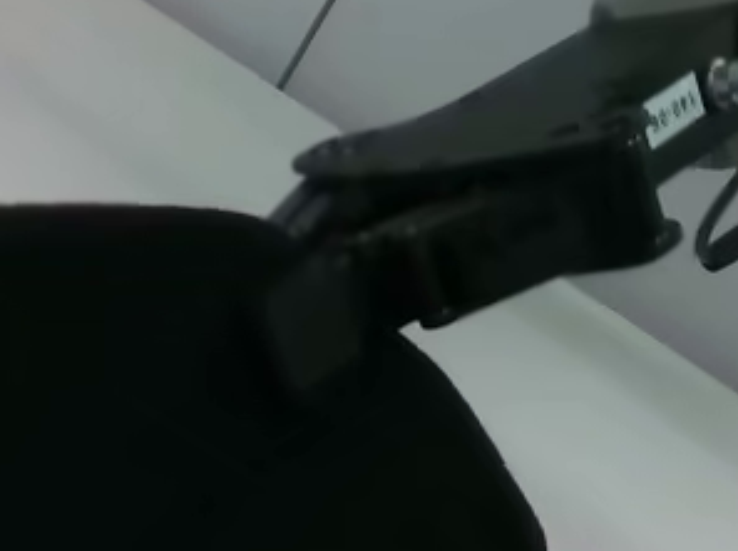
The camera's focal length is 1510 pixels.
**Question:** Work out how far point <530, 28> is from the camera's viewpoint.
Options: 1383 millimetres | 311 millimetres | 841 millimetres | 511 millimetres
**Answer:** 841 millimetres

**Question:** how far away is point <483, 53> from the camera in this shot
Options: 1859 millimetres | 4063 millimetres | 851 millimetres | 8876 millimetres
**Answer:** 851 millimetres

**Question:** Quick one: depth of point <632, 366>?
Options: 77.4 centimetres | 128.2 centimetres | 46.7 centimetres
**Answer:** 77.4 centimetres

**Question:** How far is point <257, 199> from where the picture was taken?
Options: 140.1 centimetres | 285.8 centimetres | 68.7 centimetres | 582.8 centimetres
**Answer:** 68.7 centimetres

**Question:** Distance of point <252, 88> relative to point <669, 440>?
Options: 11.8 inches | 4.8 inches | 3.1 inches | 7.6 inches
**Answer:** 11.8 inches

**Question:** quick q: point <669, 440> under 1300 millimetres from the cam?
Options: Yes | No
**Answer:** Yes

